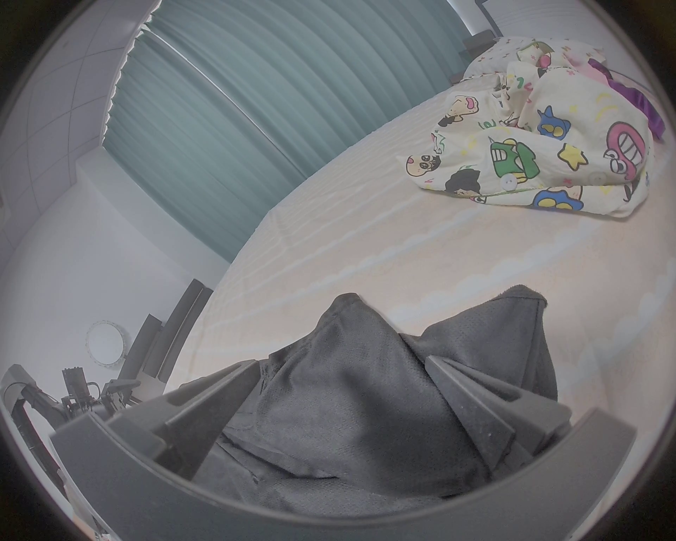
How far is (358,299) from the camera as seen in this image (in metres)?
0.171

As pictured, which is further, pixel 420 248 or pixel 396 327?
pixel 420 248

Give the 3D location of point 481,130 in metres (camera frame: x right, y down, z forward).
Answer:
(0.156, -0.152, 0.134)

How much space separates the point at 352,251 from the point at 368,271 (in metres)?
0.049

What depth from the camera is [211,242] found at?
2.081 metres

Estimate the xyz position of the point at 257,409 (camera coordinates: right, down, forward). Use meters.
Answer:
(-0.074, 0.126, 0.134)

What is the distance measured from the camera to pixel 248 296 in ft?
1.272

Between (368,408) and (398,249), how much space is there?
0.147 m

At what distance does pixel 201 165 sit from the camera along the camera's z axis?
4.473 feet

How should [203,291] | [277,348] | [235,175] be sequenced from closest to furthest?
[277,348] → [235,175] → [203,291]

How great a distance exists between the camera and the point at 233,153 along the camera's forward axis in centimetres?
131.3

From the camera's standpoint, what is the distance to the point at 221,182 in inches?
59.86

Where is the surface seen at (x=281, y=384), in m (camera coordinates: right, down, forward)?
(-0.051, 0.101, 0.143)

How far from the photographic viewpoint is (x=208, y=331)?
0.452 metres

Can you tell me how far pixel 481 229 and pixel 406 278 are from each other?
0.081 m

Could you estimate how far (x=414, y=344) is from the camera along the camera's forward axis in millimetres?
98

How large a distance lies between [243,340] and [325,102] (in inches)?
58.97

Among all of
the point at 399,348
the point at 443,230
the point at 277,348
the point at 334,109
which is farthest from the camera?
the point at 334,109

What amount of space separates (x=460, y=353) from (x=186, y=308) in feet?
7.763

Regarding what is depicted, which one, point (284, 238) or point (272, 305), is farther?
point (284, 238)

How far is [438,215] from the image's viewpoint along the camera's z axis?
0.175 meters

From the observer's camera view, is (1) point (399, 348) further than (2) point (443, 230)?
No
